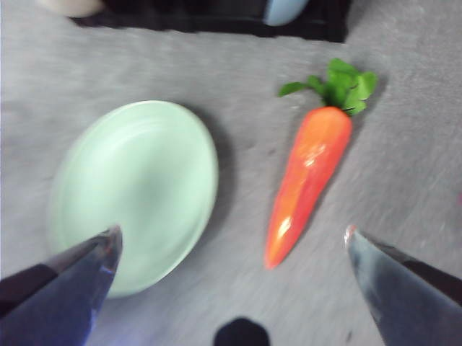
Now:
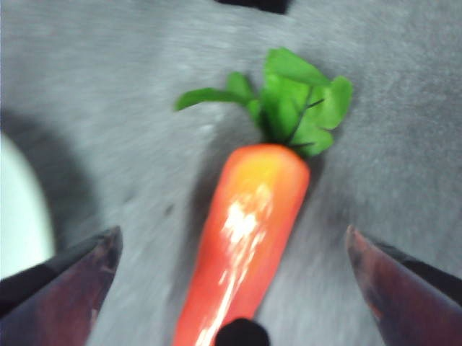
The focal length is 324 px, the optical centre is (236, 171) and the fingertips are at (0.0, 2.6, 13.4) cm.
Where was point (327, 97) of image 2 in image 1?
[360, 82]
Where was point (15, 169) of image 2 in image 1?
[197, 125]
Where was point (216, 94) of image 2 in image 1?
[300, 86]
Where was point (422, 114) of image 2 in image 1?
[425, 93]
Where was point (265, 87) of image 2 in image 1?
[328, 80]
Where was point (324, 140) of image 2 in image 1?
[360, 106]
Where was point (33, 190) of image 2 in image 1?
[207, 136]
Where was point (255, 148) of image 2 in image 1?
[319, 110]
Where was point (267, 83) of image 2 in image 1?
[329, 78]
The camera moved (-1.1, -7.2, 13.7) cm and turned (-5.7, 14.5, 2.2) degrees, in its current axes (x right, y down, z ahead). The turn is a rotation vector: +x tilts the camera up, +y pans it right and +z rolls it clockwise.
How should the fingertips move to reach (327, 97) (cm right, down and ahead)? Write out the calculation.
In image 1: (360, 82)
Lens distortion: small
Without the rotation = (360, 82) rotated by (5.7, -14.5, -2.2) degrees = (271, 50)
Shift in x = 271 - 327 = -56 px
Pixels from centre = 271 - 236 = 35 px
Depth = (focal length * move right - pixels from centre * move ahead) / shift = (324 * (-1.1) - 35 * 13.7) / (-56) = (-356.4 - 479.5) / (-56) = -835.9 / (-56) = 14.9 cm
Right of the camera = (x - centre x) * depth / focal length = (327 - 236) * 14.9 / 324 = 4.2 cm
Down from the camera = (y - centre y) * depth / focal length = (97 - 171) * 14.9 / 324 = -3.4 cm
Offset = (right, down, depth) - fingertips = (4.2, -3.4, 14.9) - (0.0, 2.6, 13.4) = (4.2, -6.0, 1.5) cm
Between the fingers? no
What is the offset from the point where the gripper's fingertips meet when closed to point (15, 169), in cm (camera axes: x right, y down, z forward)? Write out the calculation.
In image 1: (197, 125)
Lens distortion: small
Without the rotation = (197, 125) rotated by (5.7, -14.5, -2.2) degrees = (105, 90)
Shift in x = 105 - 15 = 90 px
Pixels from centre = 105 - 236 = -131 px
Depth = (focal length * move right - pixels from centre * move ahead) / shift = (324 * (-1.1) - (-131) * 13.7) / 90 = (-356.4 - (-1794.7)) / 90 = 1438.3 / 90 = 16.0 cm
Right of the camera = (x - centre x) * depth / focal length = (15 - 236) * 16.0 / 324 = -10.9 cm
Down from the camera = (y - centre y) * depth / focal length = (169 - 171) * 16.0 / 324 = -0.1 cm
Offset = (right, down, depth) - fingertips = (-10.9, -0.1, 16.0) - (0.0, 2.6, 13.4) = (-10.9, -2.7, 2.6) cm
Between the fingers? no
